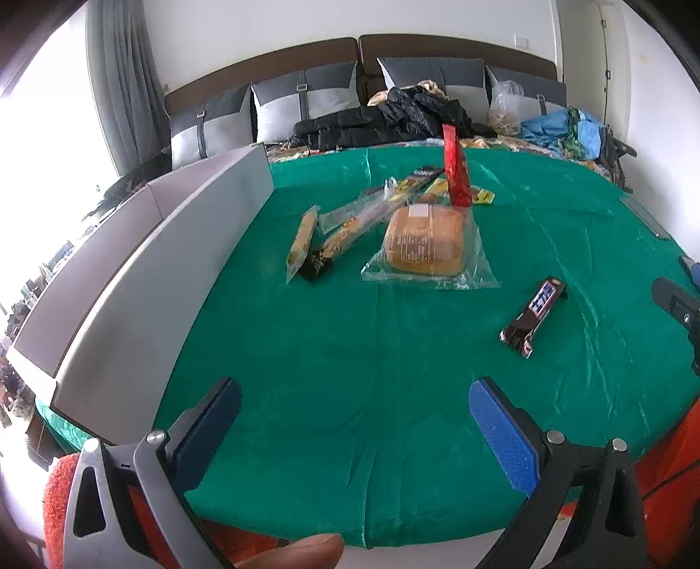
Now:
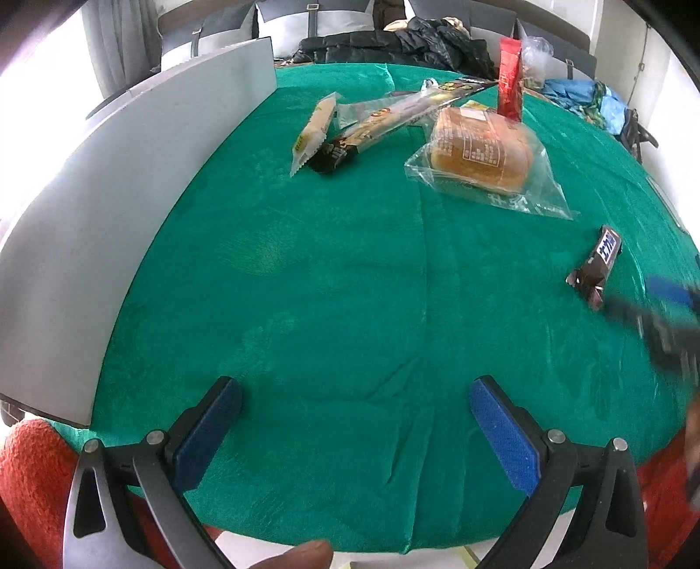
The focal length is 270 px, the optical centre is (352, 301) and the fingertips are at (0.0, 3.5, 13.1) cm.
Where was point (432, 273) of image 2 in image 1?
[381, 351]
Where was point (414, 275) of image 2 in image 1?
[368, 354]
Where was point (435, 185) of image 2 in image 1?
[389, 281]
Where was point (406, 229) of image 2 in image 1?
[364, 322]
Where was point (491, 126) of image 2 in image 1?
[430, 221]
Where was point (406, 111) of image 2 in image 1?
[369, 217]
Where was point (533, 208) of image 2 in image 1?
[470, 284]
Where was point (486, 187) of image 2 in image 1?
[423, 279]
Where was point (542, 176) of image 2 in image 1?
[476, 254]
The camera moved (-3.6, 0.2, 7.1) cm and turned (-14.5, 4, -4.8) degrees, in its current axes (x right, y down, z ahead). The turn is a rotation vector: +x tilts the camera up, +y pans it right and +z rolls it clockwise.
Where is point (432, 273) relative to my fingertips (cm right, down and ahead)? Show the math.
In image 1: (381, 351)
Lens distortion: small
Corrected for the turn = (381, 351) rotated by (14.5, -4, 4.8) degrees = (360, 283)
Disparity in x = 360 - 432 = -72 px
Pixels from centre = 360 - 352 = 8 px
Depth = (focal length × move right - pixels from centre × move ahead) / disparity = (270 × (-3.6) - 8 × 7.1) / (-72) = (-972 - 56.8) / (-72) = -1028.8 / (-72) = 14.3 cm
Right of the camera ≈ 4.4 cm
Down from the camera ≈ -1.5 cm
Offset = (right, down, depth) - fingertips = (4.4, -1.5, 14.3) - (0.0, 3.5, 13.1) = (4.4, -5.0, 1.2) cm
Between the fingers? no
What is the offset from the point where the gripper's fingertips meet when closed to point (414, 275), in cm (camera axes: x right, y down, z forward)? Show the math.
In image 1: (368, 354)
Lens distortion: small
Corrected for the turn = (368, 354) rotated by (14.5, -4, 4.8) degrees = (347, 285)
Disparity in x = 347 - 414 = -67 px
Pixels from centre = 347 - 352 = -5 px
Depth = (focal length × move right - pixels from centre × move ahead) / disparity = (270 × (-3.6) - (-5) × 7.1) / (-67) = (-972 - (-35.5)) / (-67) = -936.5 / (-67) = 14.0 cm
Right of the camera = (x - centre x) × depth / focal length = (414 - 352) × 14.0 / 270 = 3.2 cm
Down from the camera = (y - centre y) × depth / focal length = (275 - 301) × 14.0 / 270 = -1.3 cm
Offset = (right, down, depth) - fingertips = (3.2, -1.3, 14.0) - (0.0, 3.5, 13.1) = (3.2, -4.8, 0.9) cm
Between the fingers? no
